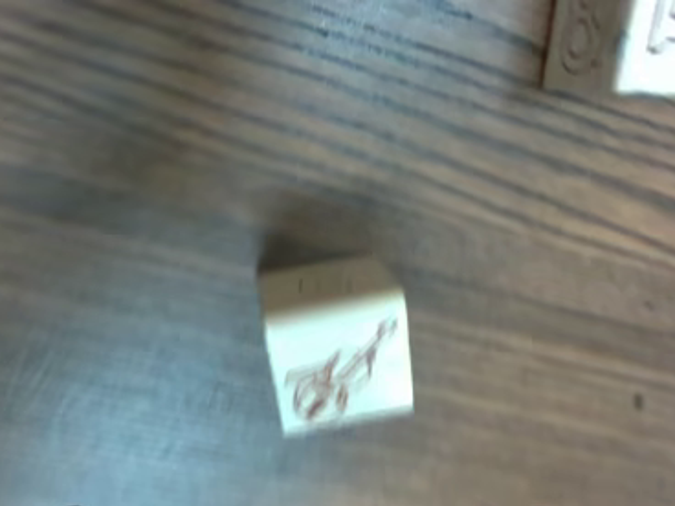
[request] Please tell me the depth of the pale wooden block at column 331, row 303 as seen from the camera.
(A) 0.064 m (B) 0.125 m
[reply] B
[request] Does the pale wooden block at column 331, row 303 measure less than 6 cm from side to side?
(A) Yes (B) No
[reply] A
